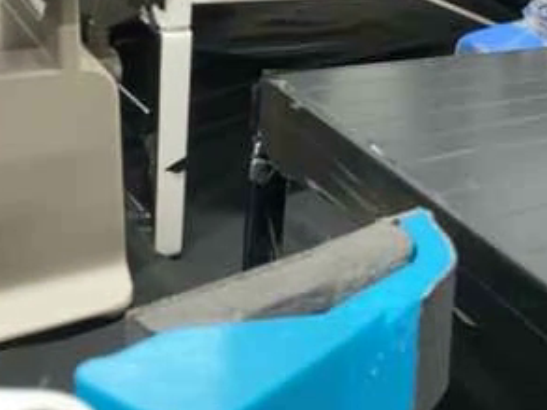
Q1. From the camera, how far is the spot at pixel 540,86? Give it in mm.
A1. Somewhere near 309 mm.

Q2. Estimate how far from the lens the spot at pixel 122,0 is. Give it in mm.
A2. Close to 419 mm.

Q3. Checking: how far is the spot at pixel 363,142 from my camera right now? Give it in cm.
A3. Maybe 24.9 cm.

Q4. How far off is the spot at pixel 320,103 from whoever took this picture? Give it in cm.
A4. The camera is 27.3 cm from the spot at pixel 320,103.

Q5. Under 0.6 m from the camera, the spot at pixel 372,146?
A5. Yes

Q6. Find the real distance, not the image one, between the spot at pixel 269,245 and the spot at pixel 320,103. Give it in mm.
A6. I'd say 75 mm.

